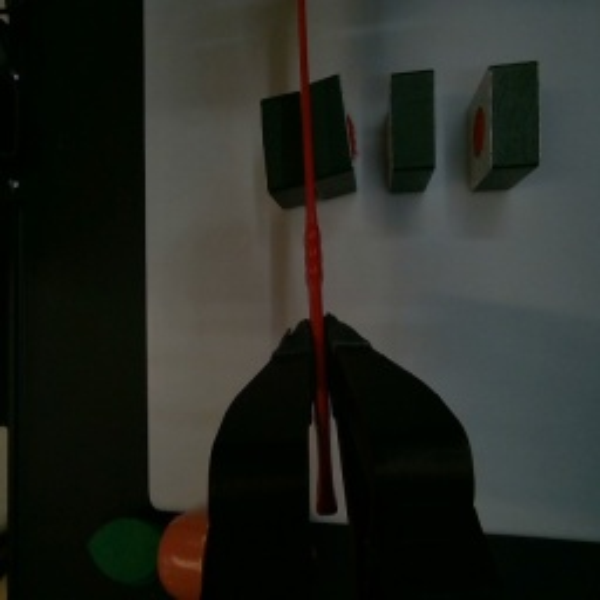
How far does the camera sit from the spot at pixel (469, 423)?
7.4 inches
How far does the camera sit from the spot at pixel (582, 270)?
7.1 inches
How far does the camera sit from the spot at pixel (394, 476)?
2.8 inches
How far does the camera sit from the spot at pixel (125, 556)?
8.0 inches
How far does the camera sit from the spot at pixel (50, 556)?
8.9 inches
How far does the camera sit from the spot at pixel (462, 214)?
7.4 inches
